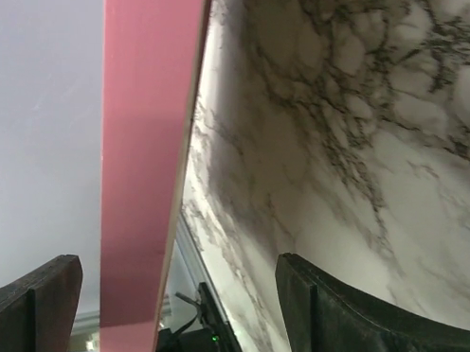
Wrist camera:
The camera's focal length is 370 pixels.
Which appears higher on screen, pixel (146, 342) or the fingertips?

the fingertips

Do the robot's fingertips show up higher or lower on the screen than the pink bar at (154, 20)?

lower

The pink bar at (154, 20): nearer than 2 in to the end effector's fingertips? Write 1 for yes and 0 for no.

0

